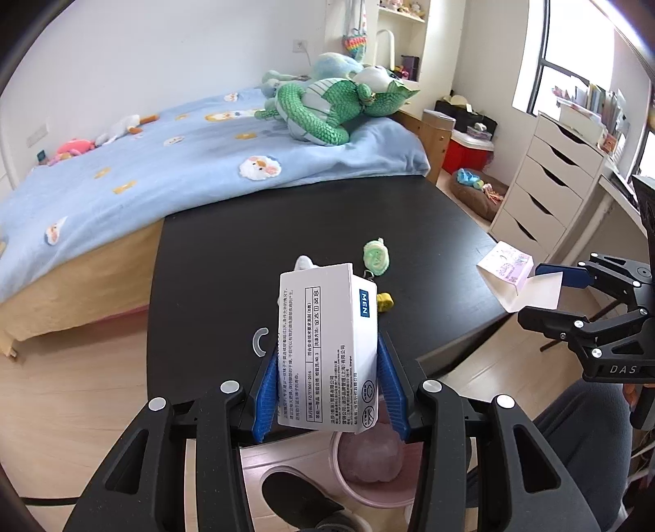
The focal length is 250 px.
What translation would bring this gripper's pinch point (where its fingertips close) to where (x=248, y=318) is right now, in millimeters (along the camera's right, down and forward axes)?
(-95, 13, 148)

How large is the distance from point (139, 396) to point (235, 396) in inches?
28.57

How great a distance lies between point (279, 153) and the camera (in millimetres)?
477

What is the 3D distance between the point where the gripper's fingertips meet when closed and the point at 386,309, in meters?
0.18

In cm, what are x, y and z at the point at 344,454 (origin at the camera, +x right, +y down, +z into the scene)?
(3.0, 38.8, 45.3)

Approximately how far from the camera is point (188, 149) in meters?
0.58

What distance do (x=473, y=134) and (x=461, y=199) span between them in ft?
1.66

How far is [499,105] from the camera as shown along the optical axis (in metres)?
1.12

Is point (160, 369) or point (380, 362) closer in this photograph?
point (380, 362)

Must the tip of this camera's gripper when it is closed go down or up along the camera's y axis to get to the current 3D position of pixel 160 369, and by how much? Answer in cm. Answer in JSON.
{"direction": "down", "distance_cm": 6.9}

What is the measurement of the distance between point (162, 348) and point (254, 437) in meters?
0.25

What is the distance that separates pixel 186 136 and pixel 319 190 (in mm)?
619

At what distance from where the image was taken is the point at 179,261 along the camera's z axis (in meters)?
0.33

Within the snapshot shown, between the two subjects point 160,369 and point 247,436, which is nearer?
point 247,436

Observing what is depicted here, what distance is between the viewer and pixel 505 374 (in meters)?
0.61

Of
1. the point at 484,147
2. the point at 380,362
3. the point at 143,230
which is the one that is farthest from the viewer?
the point at 484,147

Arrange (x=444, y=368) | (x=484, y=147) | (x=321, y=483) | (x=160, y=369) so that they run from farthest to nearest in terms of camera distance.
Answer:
(x=484, y=147) → (x=444, y=368) → (x=321, y=483) → (x=160, y=369)

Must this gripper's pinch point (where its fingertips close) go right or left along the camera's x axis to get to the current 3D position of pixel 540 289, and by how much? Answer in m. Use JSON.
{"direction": "right", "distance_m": 0.166}

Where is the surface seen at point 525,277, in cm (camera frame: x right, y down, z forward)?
(15.0, 0.0, 15.3)

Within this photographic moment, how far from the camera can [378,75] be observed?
48.4 centimetres

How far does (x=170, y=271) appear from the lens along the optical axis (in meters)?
0.32

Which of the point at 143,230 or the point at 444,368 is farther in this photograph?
the point at 444,368

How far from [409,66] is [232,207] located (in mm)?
1611

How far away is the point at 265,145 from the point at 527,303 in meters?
0.63

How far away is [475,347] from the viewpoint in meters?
0.49

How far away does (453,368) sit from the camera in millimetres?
589

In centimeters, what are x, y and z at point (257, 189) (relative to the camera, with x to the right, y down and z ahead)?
(-14.0, -16.8, 44.7)
